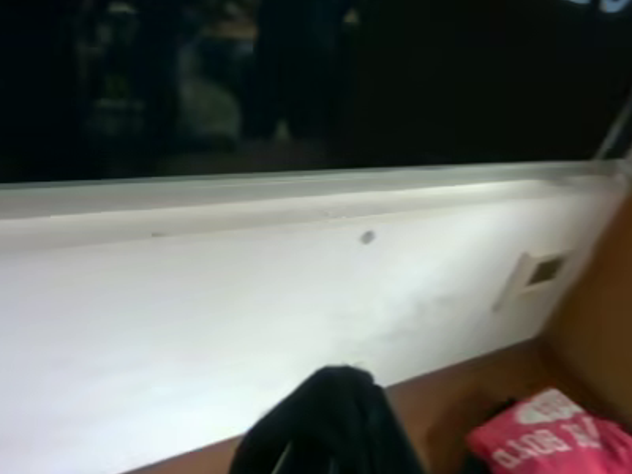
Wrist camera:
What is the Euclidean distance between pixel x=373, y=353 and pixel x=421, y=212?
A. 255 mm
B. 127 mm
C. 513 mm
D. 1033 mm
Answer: A
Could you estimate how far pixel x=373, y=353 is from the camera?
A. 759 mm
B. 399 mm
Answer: A
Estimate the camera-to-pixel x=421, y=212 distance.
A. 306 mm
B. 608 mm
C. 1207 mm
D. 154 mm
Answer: B
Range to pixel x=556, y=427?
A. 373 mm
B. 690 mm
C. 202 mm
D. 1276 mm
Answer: B
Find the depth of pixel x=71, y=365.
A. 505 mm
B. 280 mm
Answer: A
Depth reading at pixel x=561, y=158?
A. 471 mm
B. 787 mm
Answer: B
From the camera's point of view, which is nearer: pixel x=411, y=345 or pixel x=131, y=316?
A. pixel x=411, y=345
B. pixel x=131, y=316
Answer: B
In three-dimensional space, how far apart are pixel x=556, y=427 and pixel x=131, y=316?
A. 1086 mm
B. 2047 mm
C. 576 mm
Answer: C
